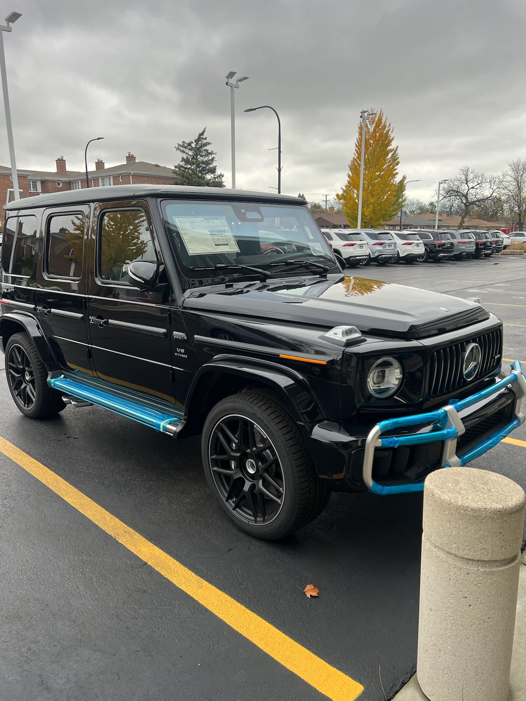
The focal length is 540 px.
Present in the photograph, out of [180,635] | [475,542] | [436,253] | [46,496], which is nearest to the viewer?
[475,542]

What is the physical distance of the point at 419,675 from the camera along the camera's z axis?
2.11 m

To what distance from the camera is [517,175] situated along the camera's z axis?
78312mm

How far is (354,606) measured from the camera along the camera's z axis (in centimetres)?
265

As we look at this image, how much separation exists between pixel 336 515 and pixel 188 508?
38.8 inches

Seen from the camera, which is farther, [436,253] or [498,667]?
[436,253]

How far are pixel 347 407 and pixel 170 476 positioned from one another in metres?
1.93

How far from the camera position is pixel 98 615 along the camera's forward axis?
8.61 feet

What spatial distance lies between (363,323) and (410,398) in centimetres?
46

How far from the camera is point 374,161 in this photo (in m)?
45.4

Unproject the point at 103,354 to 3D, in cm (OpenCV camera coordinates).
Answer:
(-125, 3, 422)

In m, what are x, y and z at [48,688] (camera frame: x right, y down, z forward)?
(-0.88, 1.38, 2.20)

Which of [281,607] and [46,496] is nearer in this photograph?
[281,607]

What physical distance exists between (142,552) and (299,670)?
1.23 meters

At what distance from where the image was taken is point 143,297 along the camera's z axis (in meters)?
3.69

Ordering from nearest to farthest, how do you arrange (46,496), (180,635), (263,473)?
(180,635) < (263,473) < (46,496)

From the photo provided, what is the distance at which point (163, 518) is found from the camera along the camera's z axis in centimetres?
349

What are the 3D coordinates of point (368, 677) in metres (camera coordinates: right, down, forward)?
(0.43, 1.35, 2.21)

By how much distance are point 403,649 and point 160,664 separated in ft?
3.47

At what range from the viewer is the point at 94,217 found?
13.6ft

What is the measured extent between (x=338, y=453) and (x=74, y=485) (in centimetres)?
225

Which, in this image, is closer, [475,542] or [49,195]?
[475,542]

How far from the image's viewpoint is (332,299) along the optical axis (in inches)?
128
